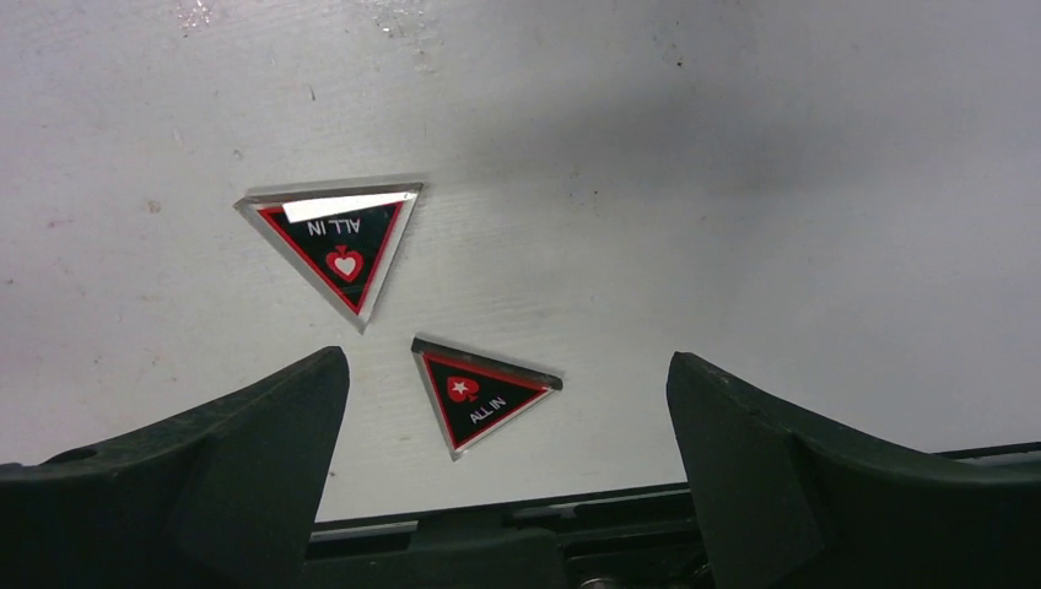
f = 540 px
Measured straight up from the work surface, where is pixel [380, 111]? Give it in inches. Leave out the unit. 0.0
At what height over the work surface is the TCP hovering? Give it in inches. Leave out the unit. 3.0
